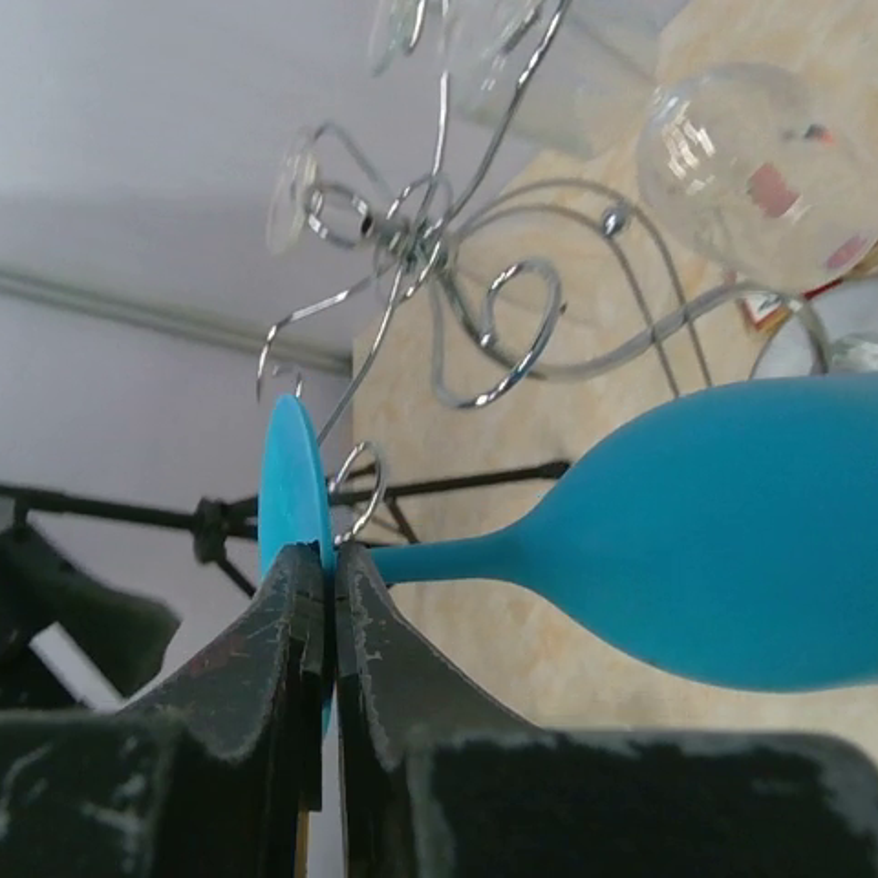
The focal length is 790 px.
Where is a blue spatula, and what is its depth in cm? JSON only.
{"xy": [818, 531], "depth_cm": 16.1}
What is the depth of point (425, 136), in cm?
81.3
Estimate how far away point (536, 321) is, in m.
0.773
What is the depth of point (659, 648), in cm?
17.3
